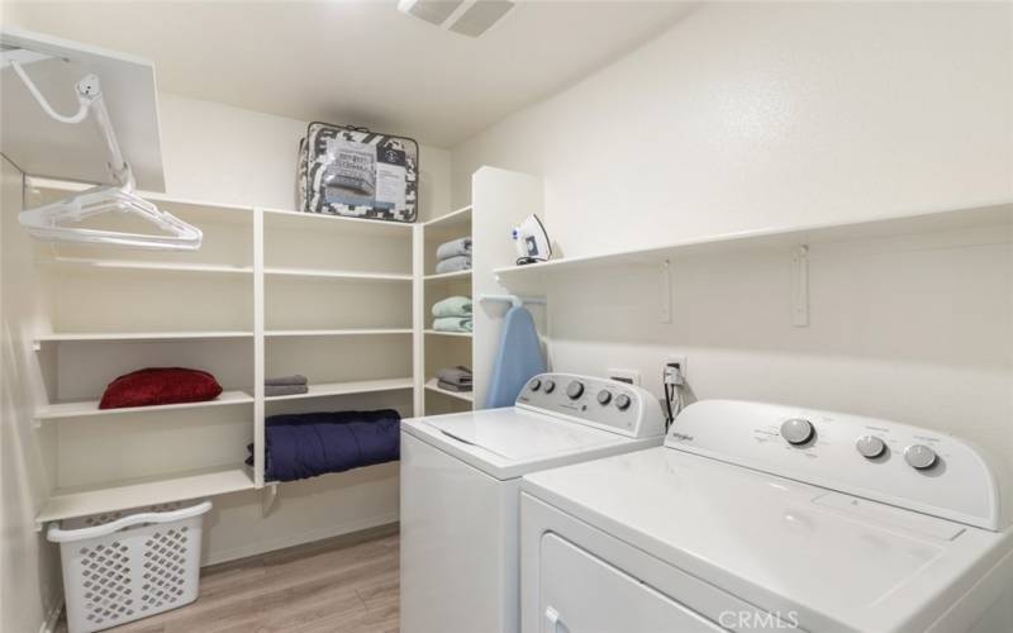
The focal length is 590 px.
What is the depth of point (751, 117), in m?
1.608
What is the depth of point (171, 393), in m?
2.080
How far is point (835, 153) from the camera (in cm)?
144.4
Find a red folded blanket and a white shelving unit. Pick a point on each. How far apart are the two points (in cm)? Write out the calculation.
Red folded blanket: at (160, 388), depth ≈ 206.5 cm
White shelving unit: at (222, 334), depth ≈ 215.2 cm
Difference in the image plane ≈ 25.5 cm
Depth difference = 215.2 - 206.5 = 8.7 cm
Distance = √(difference in the image plane² + depth difference²) = √(25.5² + 8.7²) = 26.9 cm
